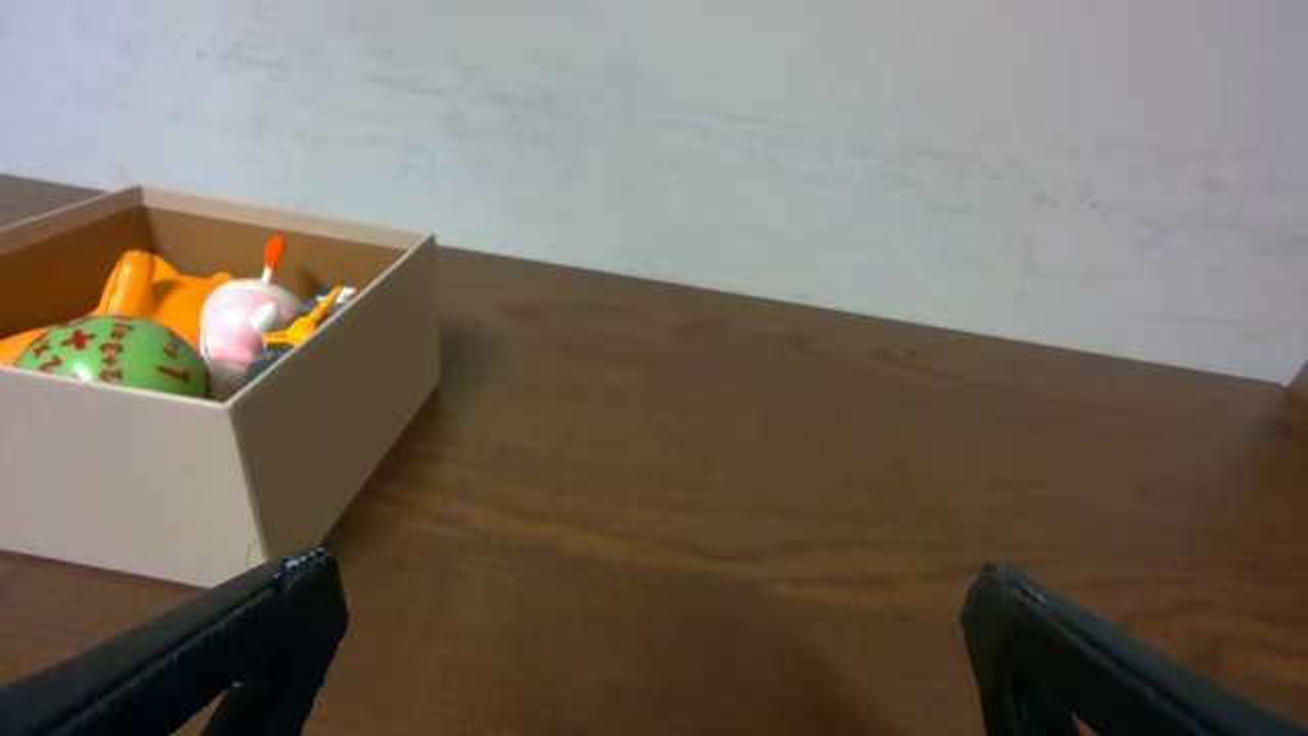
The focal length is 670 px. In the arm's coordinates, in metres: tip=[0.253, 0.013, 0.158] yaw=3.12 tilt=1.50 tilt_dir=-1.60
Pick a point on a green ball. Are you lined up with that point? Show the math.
Green ball: at (125, 350)
Going straight down, the gripper lands: below the image
Error right in the image ≈ -0.209 m
Error up in the image ≈ 0.169 m
Image right, in the arm's axes = (cos(yaw), sin(yaw)) = (cos(3.12), sin(3.12)) = (-1.000, 0.022)
Image up, in the arm's axes = (-sin(yaw), cos(yaw)) = (-0.022, -1.000)
Move = error right × image right + error up × image up = -0.209 × (-1.000, 0.022) + 0.169 × (-0.022, -1.000) = (0.205, -0.174) m
Goal = tip + move = (0.253, 0.013) + (0.205, -0.174) = (0.458, -0.161) m
Distance to move = √(0.205² + (-0.174)²) = 0.269 m
Lined up (within 0.02 m)? 0.269 ≥ 0.02, so no
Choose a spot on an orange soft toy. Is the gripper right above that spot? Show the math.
Orange soft toy: at (152, 293)
Going straight down, the gripper lands: below the image
Error right in the image ≈ -0.265 m
Error up in the image ≈ 0.262 m
Image right, in the arm's axes = (cos(yaw), sin(yaw)) = (cos(3.12), sin(3.12)) = (-1.000, 0.022)
Image up, in the arm's axes = (-sin(yaw), cos(yaw)) = (-0.022, -1.000)
Move = error right × image right + error up × image up = -0.265 × (-1.000, 0.022) + 0.262 × (-0.022, -1.000) = (0.259, -0.268) m
Goal = tip + move = (0.253, 0.013) + (0.259, -0.268) = (0.512, -0.255) m
Distance to move = √(0.259² + (-0.268)²) = 0.373 m
Lined up (within 0.02 m)? 0.373 ≥ 0.02, so no
